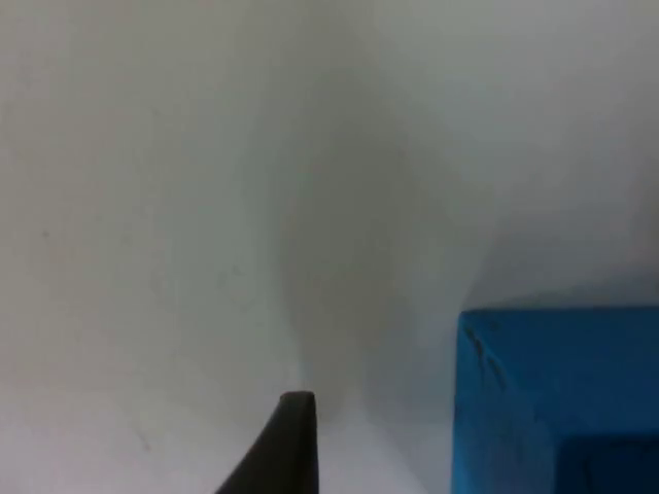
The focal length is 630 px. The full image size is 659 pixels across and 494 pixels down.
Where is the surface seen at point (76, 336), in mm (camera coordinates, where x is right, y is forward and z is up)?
(-50, 125, -15)

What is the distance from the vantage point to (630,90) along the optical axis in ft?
0.41

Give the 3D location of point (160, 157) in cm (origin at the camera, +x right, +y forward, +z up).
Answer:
(-3.3, 12.0, 1.9)

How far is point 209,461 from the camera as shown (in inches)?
5.23

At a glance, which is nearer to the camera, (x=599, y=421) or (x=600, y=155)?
(x=599, y=421)

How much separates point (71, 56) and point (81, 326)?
5.1 cm

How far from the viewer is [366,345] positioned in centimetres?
13.1

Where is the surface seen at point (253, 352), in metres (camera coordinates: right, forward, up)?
(-0.016, 0.129, -0.019)

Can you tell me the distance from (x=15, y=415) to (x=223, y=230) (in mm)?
56

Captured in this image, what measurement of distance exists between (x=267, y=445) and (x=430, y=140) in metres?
0.07

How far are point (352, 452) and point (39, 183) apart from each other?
8.3cm

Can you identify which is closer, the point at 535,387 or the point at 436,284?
the point at 535,387

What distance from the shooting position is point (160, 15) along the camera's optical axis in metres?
0.12

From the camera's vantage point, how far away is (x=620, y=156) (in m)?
0.13

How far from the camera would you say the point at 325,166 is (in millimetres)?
123

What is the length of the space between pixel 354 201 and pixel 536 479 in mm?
61

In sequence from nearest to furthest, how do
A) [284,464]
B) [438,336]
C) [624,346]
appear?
[284,464] → [624,346] → [438,336]

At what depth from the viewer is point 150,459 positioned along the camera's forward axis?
0.13 m

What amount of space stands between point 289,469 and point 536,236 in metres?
0.07

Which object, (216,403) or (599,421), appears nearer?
(599,421)

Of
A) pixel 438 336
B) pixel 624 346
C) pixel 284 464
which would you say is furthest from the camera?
pixel 438 336

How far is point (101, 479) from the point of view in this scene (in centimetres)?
13.1

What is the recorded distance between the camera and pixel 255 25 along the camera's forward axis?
0.12m
